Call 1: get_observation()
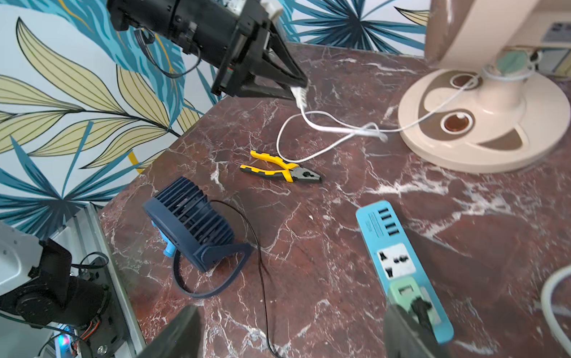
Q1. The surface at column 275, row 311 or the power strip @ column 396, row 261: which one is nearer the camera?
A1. the power strip @ column 396, row 261

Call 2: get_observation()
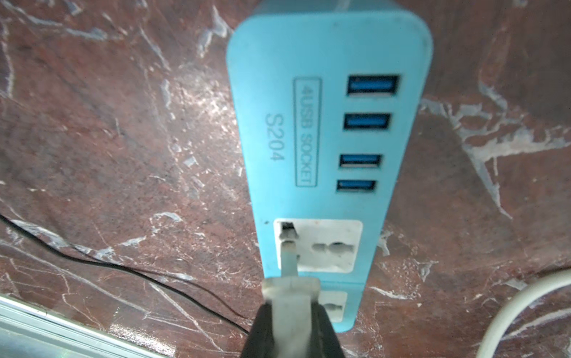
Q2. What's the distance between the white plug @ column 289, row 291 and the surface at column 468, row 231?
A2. 11.6 cm

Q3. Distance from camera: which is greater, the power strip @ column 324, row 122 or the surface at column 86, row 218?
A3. the surface at column 86, row 218

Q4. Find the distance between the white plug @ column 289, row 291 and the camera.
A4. 7.8 cm

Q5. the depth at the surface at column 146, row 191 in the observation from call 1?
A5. 59.5 cm

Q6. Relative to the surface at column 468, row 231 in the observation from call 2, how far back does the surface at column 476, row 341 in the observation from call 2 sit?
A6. 8.7 cm

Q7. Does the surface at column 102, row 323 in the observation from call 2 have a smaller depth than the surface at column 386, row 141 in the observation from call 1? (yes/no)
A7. yes

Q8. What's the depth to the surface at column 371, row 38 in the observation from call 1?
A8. 60.5 cm

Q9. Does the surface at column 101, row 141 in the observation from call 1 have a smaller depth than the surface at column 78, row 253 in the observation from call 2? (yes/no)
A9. no

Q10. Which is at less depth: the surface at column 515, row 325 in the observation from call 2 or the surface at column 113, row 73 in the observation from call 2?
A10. the surface at column 113, row 73 in the observation from call 2

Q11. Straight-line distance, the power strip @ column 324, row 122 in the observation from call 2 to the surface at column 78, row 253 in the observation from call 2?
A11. 20.1 cm

